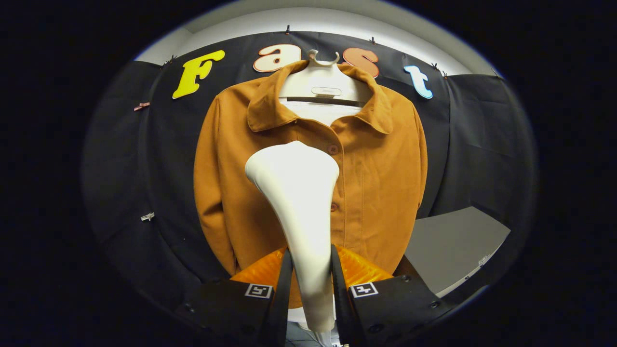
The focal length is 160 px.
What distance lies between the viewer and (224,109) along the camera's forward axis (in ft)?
0.64

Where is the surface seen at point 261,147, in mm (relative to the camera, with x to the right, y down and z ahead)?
(-72, -54, 212)

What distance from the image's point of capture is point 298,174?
0.13m

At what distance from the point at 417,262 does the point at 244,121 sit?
45.3 centimetres

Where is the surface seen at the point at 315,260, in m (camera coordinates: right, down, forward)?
(0.003, 0.073, 0.110)

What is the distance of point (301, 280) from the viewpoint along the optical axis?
10.6cm

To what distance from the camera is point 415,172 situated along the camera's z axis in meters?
0.24

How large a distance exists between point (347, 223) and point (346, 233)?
0.02 meters

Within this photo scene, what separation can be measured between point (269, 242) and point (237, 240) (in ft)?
0.18

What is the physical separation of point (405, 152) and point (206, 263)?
1186mm

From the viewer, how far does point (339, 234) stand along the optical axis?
25.2cm

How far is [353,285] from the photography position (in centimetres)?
7.1

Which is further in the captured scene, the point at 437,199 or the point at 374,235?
the point at 437,199

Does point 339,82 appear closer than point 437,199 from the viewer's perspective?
Yes

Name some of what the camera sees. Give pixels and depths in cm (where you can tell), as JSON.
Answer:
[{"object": "orange-brown buttoned jacket", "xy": [376, 182], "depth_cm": 24.4}, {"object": "white garment steamer", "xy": [299, 202], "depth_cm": 12.3}, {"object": "white hanger", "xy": [323, 77]}]

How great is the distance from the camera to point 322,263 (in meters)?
0.11

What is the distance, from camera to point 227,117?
19.6 cm

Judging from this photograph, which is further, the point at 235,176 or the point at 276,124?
the point at 235,176
